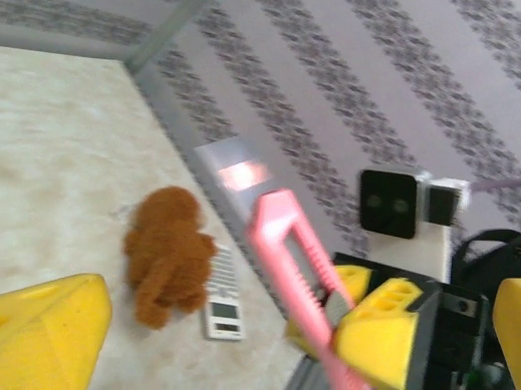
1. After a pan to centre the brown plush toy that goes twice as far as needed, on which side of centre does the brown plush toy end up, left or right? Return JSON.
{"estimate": "right"}
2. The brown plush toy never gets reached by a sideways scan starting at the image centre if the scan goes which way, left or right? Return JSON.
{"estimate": "right"}
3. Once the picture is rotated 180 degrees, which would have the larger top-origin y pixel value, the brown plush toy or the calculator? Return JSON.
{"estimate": "the brown plush toy"}
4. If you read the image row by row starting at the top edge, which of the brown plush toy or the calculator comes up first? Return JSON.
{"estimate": "the brown plush toy"}
